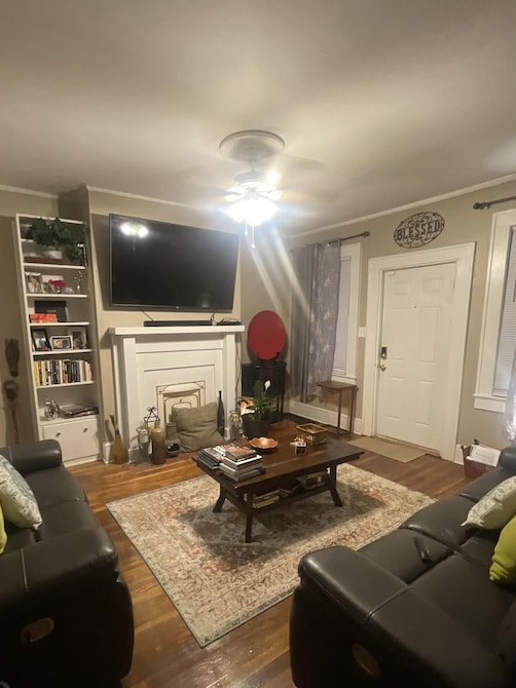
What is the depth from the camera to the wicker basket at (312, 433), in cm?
274.9
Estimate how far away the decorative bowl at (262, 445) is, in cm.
261.7
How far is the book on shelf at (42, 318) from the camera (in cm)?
323.0
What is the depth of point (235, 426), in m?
4.109
